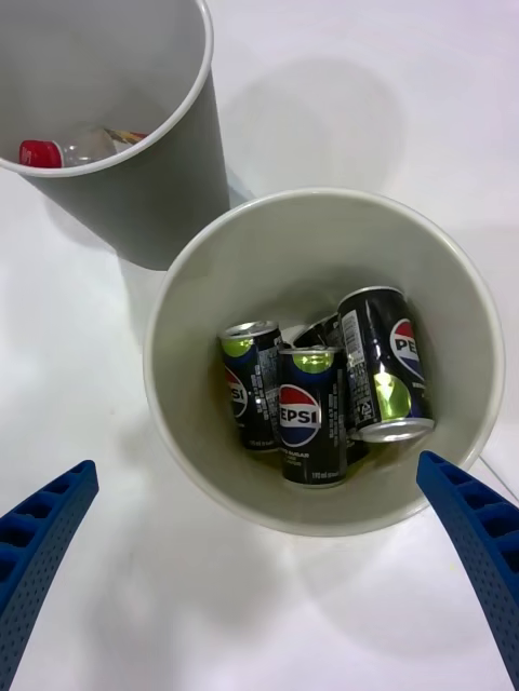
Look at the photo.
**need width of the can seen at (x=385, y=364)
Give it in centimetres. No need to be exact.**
It's about 5 centimetres across.

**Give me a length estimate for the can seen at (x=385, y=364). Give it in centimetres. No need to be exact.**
11 centimetres end to end.

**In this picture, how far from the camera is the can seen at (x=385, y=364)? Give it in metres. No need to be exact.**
It's 0.29 metres away.

